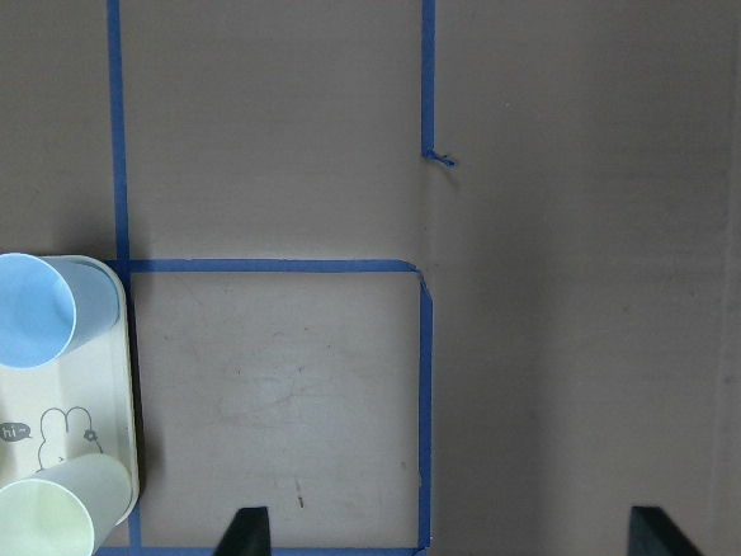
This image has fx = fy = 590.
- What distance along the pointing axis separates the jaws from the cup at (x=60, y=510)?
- Approximately 29 centimeters
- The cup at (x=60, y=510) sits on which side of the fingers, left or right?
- Left
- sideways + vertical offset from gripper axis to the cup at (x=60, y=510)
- 29 centimeters left, 14 centimeters down
